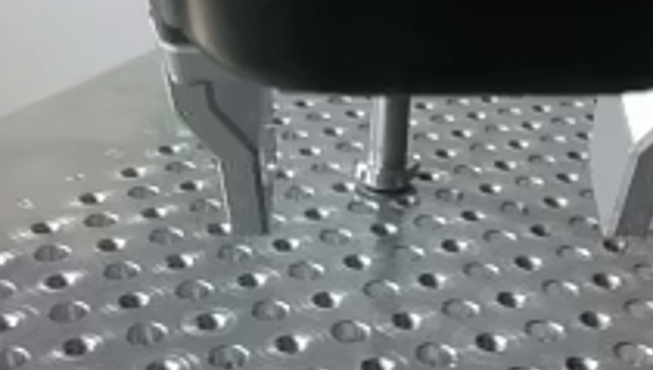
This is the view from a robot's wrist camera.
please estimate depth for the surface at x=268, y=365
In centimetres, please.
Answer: 20.0
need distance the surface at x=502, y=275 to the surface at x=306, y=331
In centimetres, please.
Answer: 5.6
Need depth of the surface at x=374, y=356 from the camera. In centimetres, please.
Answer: 20.4
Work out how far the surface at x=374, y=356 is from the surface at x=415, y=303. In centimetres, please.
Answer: 2.4
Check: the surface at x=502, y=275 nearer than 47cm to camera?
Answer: Yep.
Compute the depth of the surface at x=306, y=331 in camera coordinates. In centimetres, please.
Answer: 21.1
